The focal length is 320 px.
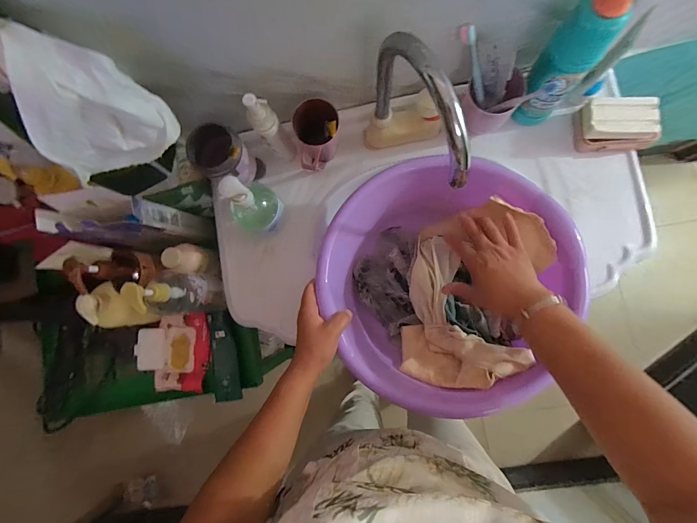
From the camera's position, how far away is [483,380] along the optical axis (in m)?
0.438

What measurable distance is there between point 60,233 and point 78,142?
8.80 inches

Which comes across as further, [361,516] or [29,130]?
[29,130]

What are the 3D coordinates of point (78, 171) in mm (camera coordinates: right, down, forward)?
(-295, -98, 350)

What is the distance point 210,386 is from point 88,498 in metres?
1.340

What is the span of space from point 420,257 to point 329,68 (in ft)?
1.076

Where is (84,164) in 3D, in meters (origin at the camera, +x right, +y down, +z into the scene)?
(-0.296, -0.109, 0.360)

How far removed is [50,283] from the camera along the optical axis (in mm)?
733

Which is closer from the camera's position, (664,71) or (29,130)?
(29,130)

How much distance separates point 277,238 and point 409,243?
254 millimetres

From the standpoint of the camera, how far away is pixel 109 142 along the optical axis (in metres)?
0.358

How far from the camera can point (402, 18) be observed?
16.65 inches

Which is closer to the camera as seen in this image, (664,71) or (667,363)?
(664,71)

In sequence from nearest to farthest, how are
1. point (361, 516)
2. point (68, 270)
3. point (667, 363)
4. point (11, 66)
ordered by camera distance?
point (361, 516) → point (11, 66) → point (68, 270) → point (667, 363)

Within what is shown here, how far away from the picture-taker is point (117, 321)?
609mm

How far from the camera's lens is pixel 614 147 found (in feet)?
1.781

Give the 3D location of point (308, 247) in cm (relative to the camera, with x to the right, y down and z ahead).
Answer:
(-7.9, -2.8, 63.5)

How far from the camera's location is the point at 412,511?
233 millimetres

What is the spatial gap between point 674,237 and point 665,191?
7.25 inches

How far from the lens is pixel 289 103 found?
1.809 feet

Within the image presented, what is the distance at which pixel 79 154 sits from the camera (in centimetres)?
35.0

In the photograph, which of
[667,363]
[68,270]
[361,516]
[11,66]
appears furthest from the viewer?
[667,363]

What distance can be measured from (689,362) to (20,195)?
5.773 ft
